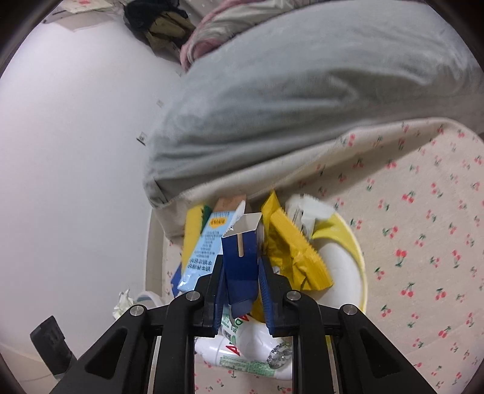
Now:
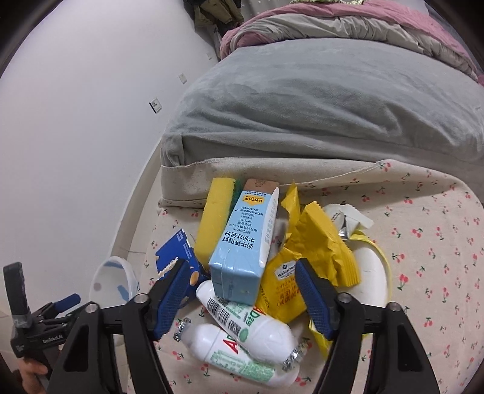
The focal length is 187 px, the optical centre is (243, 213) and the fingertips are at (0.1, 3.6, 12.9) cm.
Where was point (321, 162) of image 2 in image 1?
[279, 162]
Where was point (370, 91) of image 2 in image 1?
[310, 66]
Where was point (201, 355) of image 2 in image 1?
[211, 361]
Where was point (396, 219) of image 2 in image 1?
[381, 190]
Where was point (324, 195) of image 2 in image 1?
[301, 188]
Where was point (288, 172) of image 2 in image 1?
[250, 183]
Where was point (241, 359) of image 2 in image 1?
[244, 360]
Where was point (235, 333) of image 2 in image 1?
[229, 340]
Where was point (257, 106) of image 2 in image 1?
[204, 132]
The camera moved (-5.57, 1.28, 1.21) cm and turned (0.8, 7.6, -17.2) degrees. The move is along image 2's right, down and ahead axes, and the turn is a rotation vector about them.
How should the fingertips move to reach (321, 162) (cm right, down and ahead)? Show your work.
In image 1: (279, 162)
Lens distortion: too large to triangulate
Estimated depth ~ 18.0 cm
Right of the camera ~ 8.2 cm
Down from the camera ~ -5.3 cm
Offset = (right, down, depth) - fingertips = (8.2, -5.3, 18.0) - (0.1, 3.6, 12.9) = (8.1, -8.9, 5.1) cm
If I closed now, would that point be between the fingertips? no
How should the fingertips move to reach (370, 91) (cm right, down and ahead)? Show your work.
In image 1: (310, 66)
Lens distortion: too large to triangulate
Estimated depth ~ 14.2 cm
Right of the camera ~ 14.5 cm
Down from the camera ~ -13.8 cm
Offset = (right, down, depth) - fingertips = (14.5, -13.8, 14.2) - (0.1, 3.6, 12.9) = (14.4, -17.4, 1.3) cm
If I closed now, would that point be between the fingertips? no
